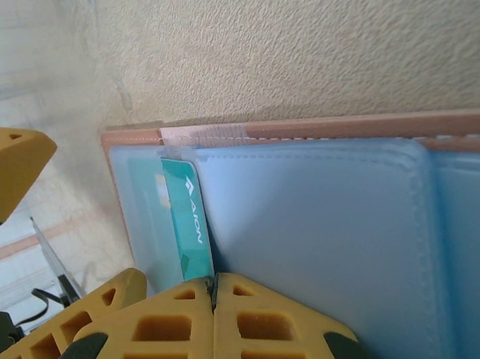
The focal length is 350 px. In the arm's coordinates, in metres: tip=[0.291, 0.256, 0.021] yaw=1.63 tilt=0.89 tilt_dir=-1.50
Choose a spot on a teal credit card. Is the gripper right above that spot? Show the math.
Teal credit card: pixel (187, 222)
Spot straight below the gripper: (247, 272)
Error right in the picture ≈ -0.018 m
Error up in the picture ≈ 0.011 m
Picture right, in the arm's axes = (cos(yaw), sin(yaw)) = (cos(1.63), sin(1.63)) = (-0.059, 0.998)
Picture up, in the arm's axes = (-sin(yaw), cos(yaw)) = (-0.998, -0.059)
Move = error right × picture right + error up × picture up = -0.018 × (-0.059, 0.998) + 0.011 × (-0.998, -0.059) = (-0.010, -0.019) m
New position = tip + move = (0.291, 0.256) + (-0.010, -0.019) = (0.281, 0.237) m
Length of the move = √((-0.010)² + (-0.019)²) = 0.021 m
Lined up (within 0.02 m)? 0.021 ≥ 0.02, so no
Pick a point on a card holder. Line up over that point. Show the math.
Card holder: pixel (314, 125)
Spot straight below the gripper: (247, 272)
Error right in the picture ≈ 0.018 m
Error up in the picture ≈ 0.051 m
Picture right, in the arm's axes = (cos(yaw), sin(yaw)) = (cos(1.63), sin(1.63)) = (-0.059, 0.998)
Picture up, in the arm's axes = (-sin(yaw), cos(yaw)) = (-0.998, -0.059)
Move = error right × picture right + error up × picture up = 0.018 × (-0.059, 0.998) + 0.051 × (-0.998, -0.059) = (-0.052, 0.015) m
New position = tip + move = (0.291, 0.256) + (-0.052, 0.015) = (0.239, 0.271) m
Length of the move = √((-0.052)² + 0.015²) = 0.054 m
Lined up to begin with (within 0.02 m)? 0.054 ≥ 0.02, so no
